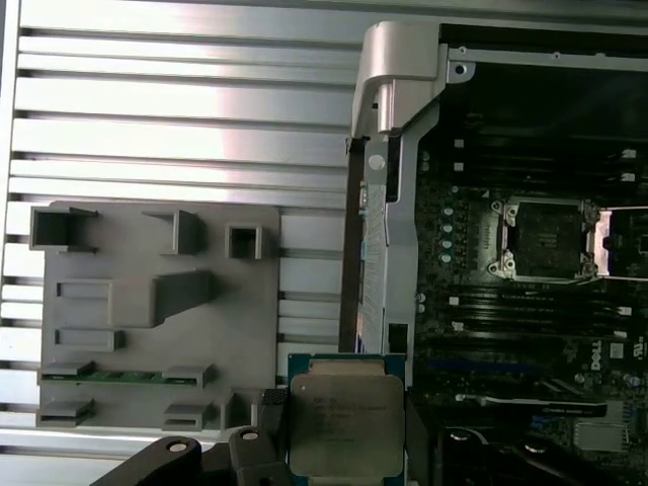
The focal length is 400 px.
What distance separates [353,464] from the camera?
0.149 metres

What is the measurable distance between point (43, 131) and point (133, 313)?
0.265 m

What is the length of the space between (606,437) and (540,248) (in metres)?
0.177

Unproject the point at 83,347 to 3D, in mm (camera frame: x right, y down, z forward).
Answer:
(-214, 90, 357)

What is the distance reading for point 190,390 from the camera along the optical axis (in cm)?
36.8

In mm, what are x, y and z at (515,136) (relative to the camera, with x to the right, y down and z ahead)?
(172, -99, 355)

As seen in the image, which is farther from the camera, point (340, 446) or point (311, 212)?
point (311, 212)

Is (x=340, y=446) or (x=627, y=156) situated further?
(x=627, y=156)

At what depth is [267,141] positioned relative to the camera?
0.381 m

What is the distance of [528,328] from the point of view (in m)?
0.353

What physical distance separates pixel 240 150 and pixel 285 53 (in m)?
0.103

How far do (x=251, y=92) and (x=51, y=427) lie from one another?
36.9cm

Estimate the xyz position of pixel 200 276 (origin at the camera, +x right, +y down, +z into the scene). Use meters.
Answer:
(-0.105, 0.026, 0.349)

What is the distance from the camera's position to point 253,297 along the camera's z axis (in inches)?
14.62

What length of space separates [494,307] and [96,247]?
367mm

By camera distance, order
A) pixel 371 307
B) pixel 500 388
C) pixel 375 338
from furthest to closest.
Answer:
pixel 500 388 > pixel 371 307 > pixel 375 338

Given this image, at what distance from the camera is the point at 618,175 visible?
346 mm

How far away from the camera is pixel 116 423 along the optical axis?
0.369 metres

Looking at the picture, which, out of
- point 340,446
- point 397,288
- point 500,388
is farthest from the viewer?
point 500,388

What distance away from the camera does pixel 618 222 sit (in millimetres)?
355

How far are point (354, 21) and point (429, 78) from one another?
21.7 cm

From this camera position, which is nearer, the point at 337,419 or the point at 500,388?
the point at 337,419

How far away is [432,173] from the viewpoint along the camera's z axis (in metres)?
0.356
